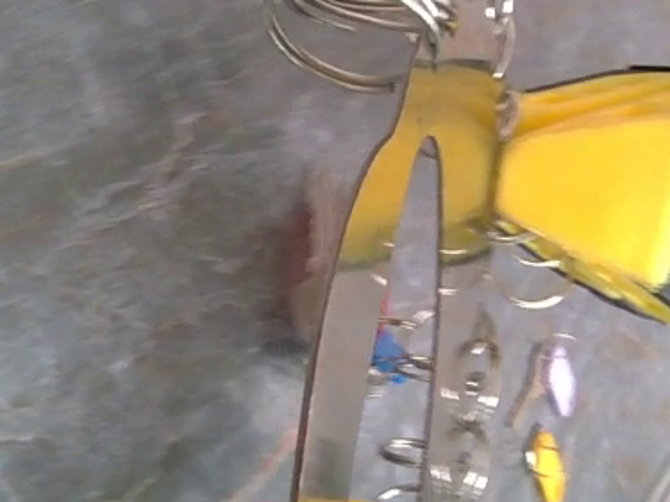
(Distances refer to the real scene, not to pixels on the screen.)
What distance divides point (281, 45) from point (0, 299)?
0.343 ft

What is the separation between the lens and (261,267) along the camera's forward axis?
0.199 m

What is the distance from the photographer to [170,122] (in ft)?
0.565

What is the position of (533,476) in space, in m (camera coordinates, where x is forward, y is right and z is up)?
(0.355, 0.099, -0.113)

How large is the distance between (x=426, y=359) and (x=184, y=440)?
111 millimetres

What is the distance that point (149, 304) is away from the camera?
0.167 meters

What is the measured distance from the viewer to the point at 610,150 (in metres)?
0.141

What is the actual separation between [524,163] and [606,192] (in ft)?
0.055

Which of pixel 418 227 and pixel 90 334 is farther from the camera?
pixel 418 227

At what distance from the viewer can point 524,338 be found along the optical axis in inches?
13.58

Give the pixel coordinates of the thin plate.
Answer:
[340,327]

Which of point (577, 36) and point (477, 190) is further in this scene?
point (577, 36)

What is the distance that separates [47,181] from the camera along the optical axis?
146mm

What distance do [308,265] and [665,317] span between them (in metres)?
0.099

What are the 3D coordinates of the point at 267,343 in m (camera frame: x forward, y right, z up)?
(0.200, -0.020, -0.027)

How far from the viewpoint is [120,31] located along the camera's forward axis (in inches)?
6.32

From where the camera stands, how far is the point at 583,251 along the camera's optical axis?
0.145 m

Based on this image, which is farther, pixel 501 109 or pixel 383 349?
pixel 383 349
